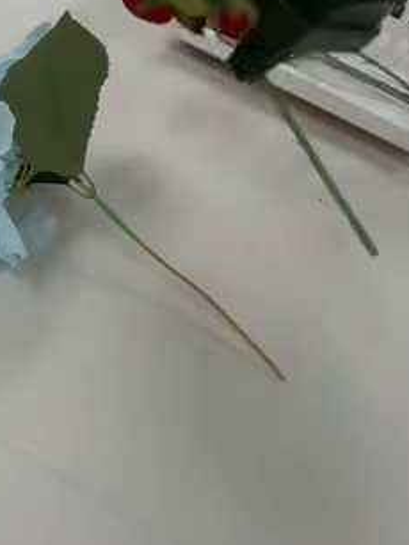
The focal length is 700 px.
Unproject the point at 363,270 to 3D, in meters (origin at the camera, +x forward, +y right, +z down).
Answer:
(0.576, 0.129, -0.003)

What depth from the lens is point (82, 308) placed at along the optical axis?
1.489 ft

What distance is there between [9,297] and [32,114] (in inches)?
4.63

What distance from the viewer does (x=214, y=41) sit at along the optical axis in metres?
0.73

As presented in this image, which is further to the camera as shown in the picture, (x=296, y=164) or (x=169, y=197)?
(x=296, y=164)

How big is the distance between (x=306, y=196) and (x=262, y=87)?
18.9 cm

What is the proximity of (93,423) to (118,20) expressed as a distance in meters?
0.54

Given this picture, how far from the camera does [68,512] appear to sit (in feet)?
1.17

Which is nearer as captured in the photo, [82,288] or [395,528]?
[395,528]

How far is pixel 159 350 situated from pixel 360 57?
0.60 meters

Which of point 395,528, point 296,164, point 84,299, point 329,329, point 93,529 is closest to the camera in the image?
point 93,529

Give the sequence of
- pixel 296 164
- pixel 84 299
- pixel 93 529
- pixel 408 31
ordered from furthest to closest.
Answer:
pixel 408 31 → pixel 296 164 → pixel 84 299 → pixel 93 529

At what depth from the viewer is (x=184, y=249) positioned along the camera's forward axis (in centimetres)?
52.5

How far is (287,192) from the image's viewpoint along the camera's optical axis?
24.57 inches

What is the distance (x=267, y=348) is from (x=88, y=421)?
0.458 ft

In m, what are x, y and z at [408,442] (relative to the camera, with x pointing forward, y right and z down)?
(0.459, 0.128, 0.107)

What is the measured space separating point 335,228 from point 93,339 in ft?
0.85

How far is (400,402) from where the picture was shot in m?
0.48

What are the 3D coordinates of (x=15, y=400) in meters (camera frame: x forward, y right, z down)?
(0.390, -0.105, 0.070)

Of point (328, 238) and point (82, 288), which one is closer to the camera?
point (82, 288)

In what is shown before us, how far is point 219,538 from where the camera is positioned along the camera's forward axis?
1.223 feet

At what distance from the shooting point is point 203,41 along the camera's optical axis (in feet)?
2.42

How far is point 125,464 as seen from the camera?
0.39 metres
